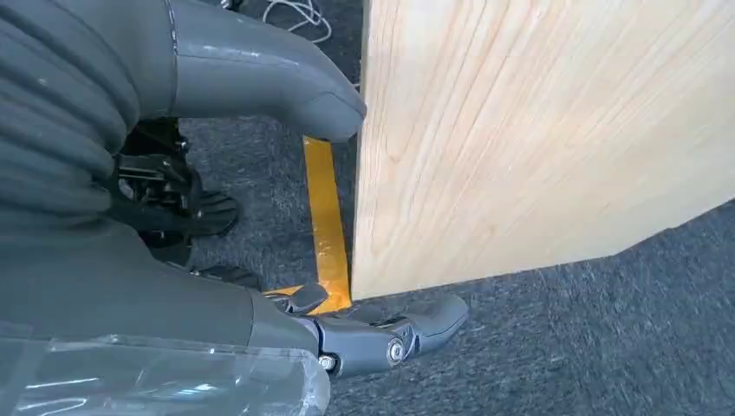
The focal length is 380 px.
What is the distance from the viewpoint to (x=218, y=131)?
0.97 m

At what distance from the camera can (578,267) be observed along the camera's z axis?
2.979 ft

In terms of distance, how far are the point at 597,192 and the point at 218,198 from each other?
0.74 meters

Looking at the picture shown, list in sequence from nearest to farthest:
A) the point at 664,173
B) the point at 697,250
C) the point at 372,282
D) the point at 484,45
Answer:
the point at 484,45, the point at 664,173, the point at 372,282, the point at 697,250

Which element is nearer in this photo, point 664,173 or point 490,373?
point 664,173

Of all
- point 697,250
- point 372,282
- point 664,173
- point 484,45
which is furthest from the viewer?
point 697,250

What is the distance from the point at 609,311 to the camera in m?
0.87

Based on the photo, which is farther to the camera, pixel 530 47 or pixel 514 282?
pixel 514 282

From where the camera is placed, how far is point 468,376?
77.1 cm

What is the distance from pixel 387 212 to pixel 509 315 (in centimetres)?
55.1

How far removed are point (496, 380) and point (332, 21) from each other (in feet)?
3.64

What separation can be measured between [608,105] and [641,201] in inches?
13.65

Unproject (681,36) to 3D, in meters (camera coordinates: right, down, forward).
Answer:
(0.217, -0.120, 0.257)

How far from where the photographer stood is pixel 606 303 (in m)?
0.88

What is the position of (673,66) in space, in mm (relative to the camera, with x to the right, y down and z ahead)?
(234, -111, 285)

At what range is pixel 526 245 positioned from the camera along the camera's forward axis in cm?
68.5

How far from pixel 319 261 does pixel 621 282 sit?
28.78 inches

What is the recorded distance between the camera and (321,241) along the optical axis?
87.5cm

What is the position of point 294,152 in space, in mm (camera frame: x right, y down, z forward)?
(-191, -152, 971)

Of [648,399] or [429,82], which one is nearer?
[429,82]

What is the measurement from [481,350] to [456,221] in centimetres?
42.6

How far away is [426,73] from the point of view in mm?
241

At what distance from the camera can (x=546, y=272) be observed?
35.15 inches
